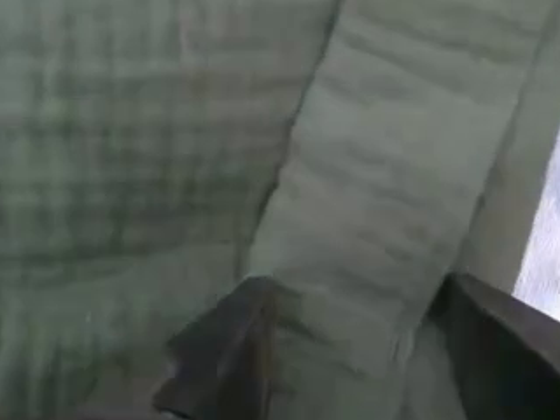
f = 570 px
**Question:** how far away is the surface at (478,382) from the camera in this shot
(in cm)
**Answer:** Depth: 9.0 centimetres.

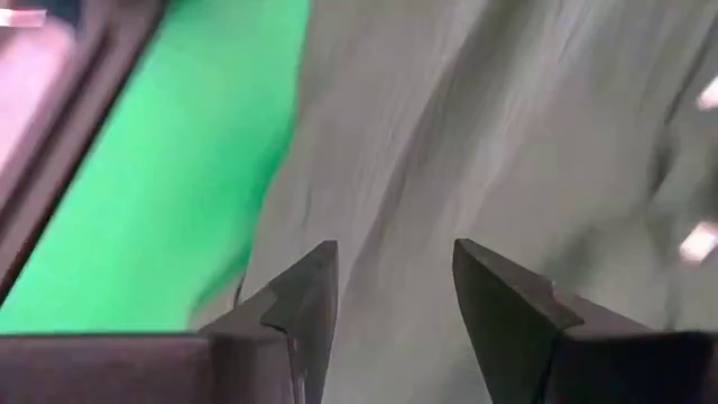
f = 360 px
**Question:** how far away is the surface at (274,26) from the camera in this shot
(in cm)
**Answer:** Depth: 16.5 centimetres.

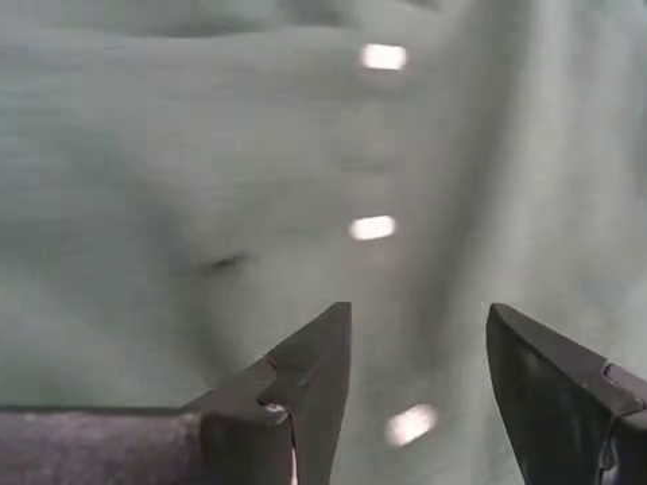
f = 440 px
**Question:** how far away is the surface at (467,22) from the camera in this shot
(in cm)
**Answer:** Depth: 26.6 centimetres.

